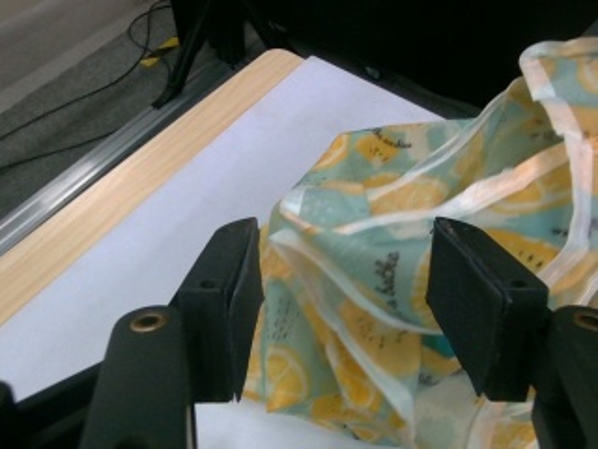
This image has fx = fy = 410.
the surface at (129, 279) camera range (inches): 14.5
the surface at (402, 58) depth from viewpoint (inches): 52.5
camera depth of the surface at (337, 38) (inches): 56.2
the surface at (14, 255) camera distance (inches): 15.1
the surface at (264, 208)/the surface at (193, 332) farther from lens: surface at (264, 208)
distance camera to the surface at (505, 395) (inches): 2.8
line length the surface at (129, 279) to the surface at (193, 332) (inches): 12.9
